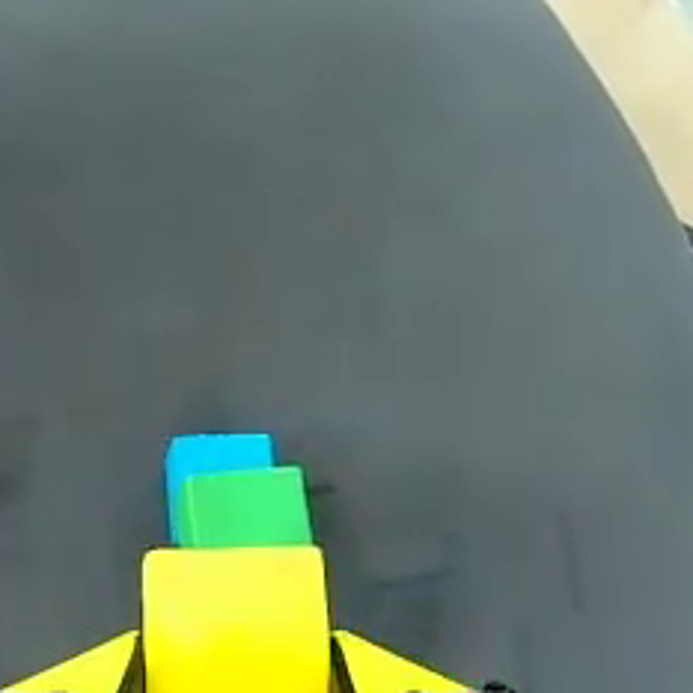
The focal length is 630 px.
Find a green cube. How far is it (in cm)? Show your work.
Position in the image: (251, 507)
Endpoints: (182, 507), (304, 507)
Size in pixels = 304 - 182 = 122 px
Real size: about 3.0 cm
Depth = focal length * real size / size in pixels = 630 * 3.0 / 122 = 15.5 cm
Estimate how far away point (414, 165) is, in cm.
29.6
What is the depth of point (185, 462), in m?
0.18
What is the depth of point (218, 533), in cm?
15.0
